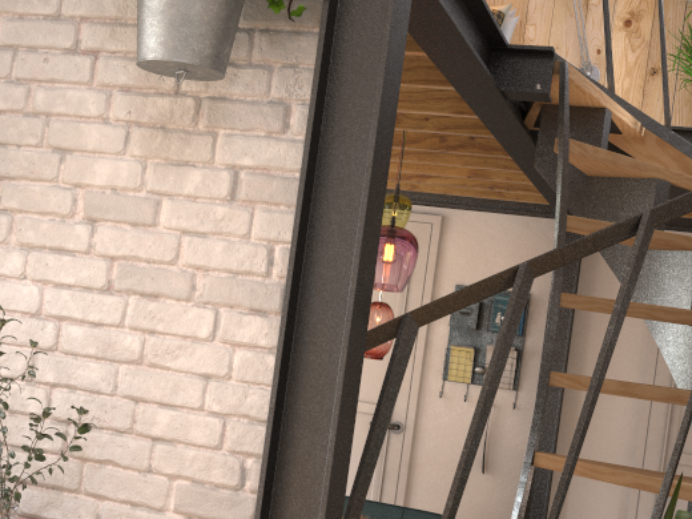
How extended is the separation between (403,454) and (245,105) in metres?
4.88

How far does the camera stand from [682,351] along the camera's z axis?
144 inches

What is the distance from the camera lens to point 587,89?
148 inches

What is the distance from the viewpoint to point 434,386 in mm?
7022

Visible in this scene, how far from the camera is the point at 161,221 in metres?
2.42

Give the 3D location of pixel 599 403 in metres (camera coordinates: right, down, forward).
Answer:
(1.43, 0.82, 6.77)

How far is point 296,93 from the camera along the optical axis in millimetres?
2360

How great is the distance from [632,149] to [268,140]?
2424mm

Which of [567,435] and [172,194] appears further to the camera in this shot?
[567,435]

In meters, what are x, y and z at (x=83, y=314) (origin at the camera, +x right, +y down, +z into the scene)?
(-0.55, 0.12, 2.45)

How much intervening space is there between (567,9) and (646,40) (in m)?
0.48

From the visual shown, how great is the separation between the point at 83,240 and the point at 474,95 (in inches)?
59.9

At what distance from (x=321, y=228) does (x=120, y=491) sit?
2.26ft

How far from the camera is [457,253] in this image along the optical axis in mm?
7052

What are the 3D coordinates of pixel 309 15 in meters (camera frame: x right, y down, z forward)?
(-0.07, -0.49, 2.36)

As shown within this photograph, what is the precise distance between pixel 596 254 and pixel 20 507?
16.1 ft

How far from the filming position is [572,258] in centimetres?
239

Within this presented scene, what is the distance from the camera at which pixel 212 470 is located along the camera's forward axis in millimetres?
2343

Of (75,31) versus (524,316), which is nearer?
(75,31)

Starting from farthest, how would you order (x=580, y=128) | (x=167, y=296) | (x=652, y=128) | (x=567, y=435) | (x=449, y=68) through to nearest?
(x=567, y=435)
(x=652, y=128)
(x=580, y=128)
(x=449, y=68)
(x=167, y=296)

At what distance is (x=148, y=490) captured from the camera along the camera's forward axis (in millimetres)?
2377

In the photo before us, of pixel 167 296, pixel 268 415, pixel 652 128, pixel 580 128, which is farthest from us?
pixel 652 128

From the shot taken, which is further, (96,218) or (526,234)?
(526,234)
